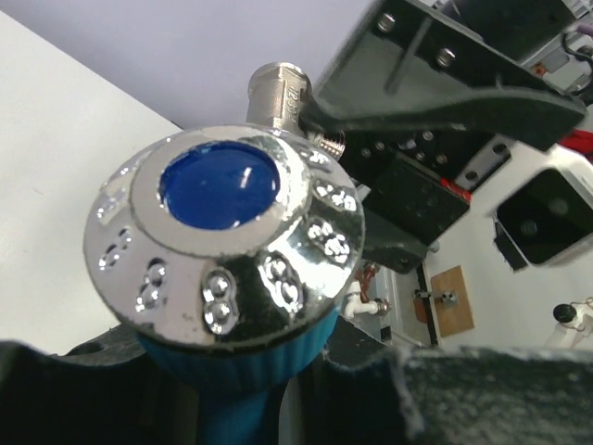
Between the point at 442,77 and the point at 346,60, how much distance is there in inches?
1.80

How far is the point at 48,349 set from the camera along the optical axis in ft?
1.45

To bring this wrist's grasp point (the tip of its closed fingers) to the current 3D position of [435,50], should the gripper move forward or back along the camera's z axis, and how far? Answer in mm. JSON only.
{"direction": "forward", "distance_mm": 28}

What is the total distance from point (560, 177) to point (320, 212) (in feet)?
0.66

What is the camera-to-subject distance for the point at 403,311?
8.503ft

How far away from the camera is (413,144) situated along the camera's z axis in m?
0.22

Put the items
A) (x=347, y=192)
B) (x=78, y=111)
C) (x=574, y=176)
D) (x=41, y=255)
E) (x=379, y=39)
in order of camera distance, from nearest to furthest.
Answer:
(x=347, y=192) → (x=379, y=39) → (x=574, y=176) → (x=41, y=255) → (x=78, y=111)

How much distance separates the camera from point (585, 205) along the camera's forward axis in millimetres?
210

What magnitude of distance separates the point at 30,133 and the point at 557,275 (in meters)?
2.44

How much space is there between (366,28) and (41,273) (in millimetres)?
486

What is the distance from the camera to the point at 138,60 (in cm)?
74.4

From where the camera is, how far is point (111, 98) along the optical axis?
2.325ft

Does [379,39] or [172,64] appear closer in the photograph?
[379,39]

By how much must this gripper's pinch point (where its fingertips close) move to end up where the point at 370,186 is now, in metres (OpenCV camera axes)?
(0.060, -0.039, 0.094)

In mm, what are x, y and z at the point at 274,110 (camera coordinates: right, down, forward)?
(-8, -39, 141)

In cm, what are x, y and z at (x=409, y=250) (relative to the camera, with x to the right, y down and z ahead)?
(6.5, 1.7, 24.1)

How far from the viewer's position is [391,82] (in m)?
0.16

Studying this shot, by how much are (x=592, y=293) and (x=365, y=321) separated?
68.50 inches

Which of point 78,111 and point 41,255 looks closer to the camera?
point 41,255

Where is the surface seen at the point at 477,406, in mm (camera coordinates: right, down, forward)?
(14, 14, 32)

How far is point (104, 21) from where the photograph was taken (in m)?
0.69

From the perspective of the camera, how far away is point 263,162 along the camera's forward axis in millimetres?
67

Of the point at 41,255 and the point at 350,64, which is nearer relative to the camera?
the point at 350,64

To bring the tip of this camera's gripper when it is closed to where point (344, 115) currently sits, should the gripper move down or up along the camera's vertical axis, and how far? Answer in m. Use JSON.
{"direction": "up", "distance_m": 0.056}

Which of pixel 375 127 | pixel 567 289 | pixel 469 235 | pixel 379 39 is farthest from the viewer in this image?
pixel 469 235

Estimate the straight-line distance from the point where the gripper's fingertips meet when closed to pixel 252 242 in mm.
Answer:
93

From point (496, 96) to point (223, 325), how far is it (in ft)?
0.53
